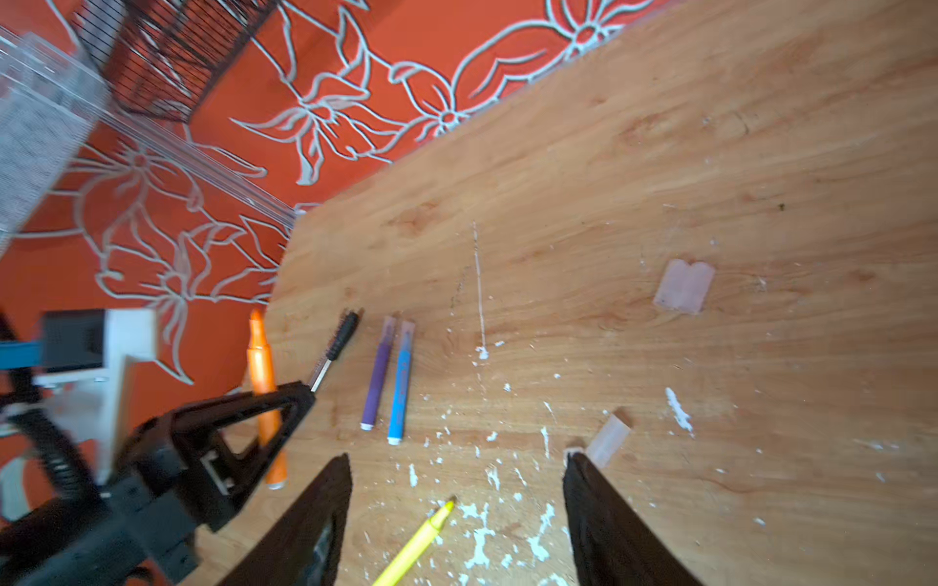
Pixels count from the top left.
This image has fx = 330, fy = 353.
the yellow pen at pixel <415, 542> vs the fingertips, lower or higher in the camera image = lower
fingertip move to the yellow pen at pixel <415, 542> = left by 3.7cm, down by 25.0cm, forward by 10.9cm
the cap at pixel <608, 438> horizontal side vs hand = right
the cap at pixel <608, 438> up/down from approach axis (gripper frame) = down by 12.3cm
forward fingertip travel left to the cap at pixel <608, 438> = 11.0cm
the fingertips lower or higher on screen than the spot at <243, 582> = higher
